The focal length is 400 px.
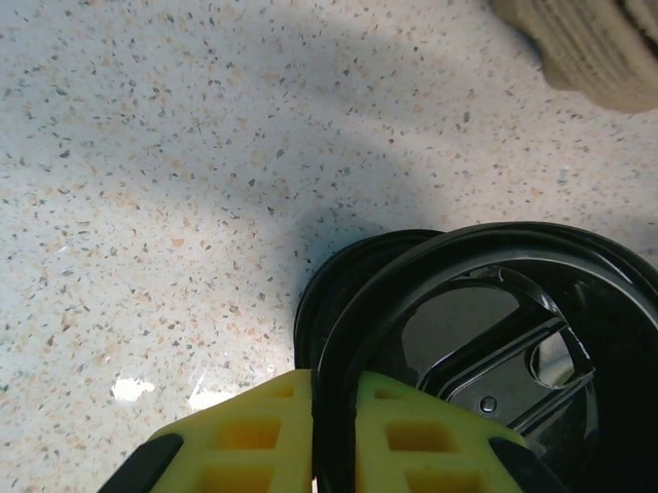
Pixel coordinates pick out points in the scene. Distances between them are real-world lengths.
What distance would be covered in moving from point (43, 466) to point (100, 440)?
0.026 meters

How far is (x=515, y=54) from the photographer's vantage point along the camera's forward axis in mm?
201

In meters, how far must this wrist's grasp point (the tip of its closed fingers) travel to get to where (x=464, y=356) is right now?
0.037

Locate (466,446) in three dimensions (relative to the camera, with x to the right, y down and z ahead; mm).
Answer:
(21, 30, 60)

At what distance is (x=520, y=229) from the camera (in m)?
0.081

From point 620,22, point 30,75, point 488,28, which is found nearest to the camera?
point 620,22

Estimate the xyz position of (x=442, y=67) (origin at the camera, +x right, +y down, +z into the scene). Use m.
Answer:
(0.056, -0.088, 0.195)

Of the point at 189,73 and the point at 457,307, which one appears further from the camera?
the point at 189,73

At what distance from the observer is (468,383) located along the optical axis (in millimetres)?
104

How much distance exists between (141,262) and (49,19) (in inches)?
4.23

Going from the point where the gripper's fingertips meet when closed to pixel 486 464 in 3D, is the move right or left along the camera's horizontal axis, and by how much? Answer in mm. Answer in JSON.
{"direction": "right", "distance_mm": 21}

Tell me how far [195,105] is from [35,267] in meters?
0.099

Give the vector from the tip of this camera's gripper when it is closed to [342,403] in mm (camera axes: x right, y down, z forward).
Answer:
(2, -3, -13)

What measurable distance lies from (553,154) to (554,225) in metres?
0.153

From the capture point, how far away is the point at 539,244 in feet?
0.265

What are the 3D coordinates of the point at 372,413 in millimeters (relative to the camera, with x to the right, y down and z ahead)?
(8, 29, 70)

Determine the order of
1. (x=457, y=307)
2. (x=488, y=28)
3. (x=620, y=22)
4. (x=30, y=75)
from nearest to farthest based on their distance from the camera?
(x=457, y=307) → (x=620, y=22) → (x=30, y=75) → (x=488, y=28)

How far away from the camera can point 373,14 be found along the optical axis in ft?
0.615

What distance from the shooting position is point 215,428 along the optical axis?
0.214 feet

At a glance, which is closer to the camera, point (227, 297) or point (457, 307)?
point (457, 307)

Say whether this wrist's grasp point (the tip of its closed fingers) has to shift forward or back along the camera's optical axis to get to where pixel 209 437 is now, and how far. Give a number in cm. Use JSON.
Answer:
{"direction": "back", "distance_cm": 3.0}

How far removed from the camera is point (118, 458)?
7.30 inches

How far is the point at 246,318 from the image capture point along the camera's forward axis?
19.0 cm

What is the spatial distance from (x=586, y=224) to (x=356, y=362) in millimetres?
198

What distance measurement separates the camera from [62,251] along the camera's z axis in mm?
173

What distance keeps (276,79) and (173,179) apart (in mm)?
65
